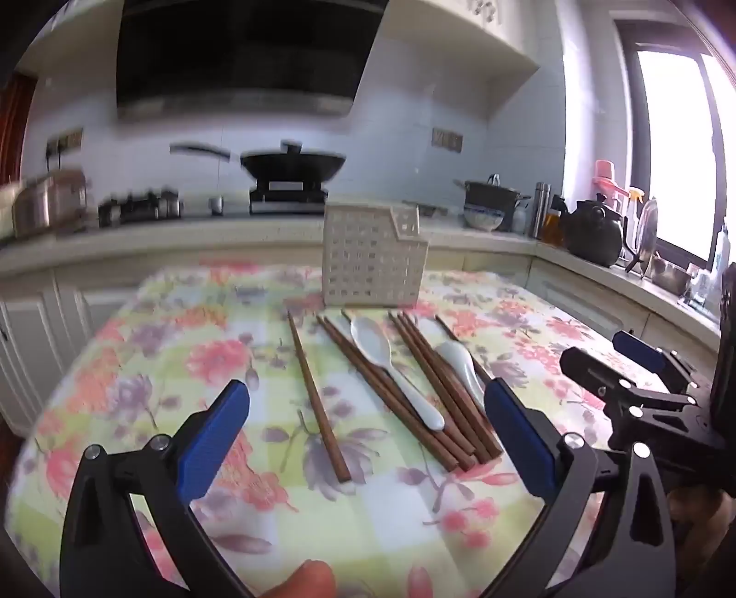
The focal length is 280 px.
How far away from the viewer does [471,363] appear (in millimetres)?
282

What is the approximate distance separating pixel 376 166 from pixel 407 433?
1121 mm

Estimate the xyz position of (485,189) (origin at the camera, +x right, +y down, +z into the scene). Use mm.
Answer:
(396, -378, 835)

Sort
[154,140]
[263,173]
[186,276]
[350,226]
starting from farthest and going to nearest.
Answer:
[154,140]
[263,173]
[186,276]
[350,226]

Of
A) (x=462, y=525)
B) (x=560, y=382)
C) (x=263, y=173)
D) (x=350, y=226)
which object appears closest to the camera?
(x=462, y=525)

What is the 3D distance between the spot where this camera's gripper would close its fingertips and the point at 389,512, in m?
0.10

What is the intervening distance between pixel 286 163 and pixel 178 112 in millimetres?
587

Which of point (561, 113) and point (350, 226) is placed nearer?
point (350, 226)

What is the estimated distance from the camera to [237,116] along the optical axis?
2.671 ft

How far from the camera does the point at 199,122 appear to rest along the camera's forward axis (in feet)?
2.51

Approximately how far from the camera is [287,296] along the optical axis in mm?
426

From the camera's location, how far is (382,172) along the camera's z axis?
44.06 inches

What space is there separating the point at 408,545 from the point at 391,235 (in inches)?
13.57

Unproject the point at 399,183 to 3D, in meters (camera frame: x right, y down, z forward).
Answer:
(0.145, -0.525, 1.167)

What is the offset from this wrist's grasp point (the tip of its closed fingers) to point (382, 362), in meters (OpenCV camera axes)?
(0.016, 0.024, 0.148)

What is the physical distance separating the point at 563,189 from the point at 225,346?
1.19m

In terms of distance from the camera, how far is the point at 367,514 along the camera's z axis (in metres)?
0.14

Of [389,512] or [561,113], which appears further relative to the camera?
[561,113]

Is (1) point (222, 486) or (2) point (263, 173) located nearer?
(1) point (222, 486)

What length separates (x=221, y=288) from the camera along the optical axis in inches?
16.89

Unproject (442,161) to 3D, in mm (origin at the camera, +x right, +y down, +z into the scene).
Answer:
(356, -663, 1185)

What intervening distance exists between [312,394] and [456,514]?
151 mm

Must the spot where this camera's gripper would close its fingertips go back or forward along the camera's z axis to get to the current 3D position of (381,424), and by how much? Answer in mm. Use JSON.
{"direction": "forward", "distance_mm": 81}

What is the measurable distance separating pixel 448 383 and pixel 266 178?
66.7 cm

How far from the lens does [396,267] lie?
1.298 feet

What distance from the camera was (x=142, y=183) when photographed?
0.77m

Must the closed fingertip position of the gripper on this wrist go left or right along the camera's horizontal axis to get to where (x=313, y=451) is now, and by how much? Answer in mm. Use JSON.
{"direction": "left", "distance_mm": 37}
